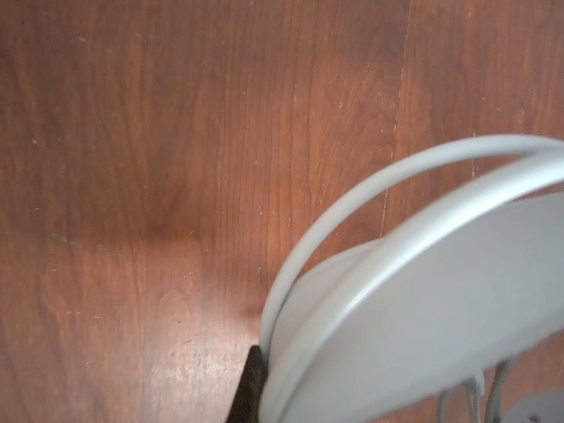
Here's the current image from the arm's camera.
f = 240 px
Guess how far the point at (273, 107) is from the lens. Around 15 cm.
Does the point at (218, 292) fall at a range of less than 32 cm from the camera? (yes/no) Yes.
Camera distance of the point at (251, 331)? Around 15 cm.
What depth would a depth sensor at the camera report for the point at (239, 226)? Around 15 cm.
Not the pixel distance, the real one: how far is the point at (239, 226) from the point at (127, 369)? Around 10 cm.
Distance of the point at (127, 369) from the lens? Around 13 cm.
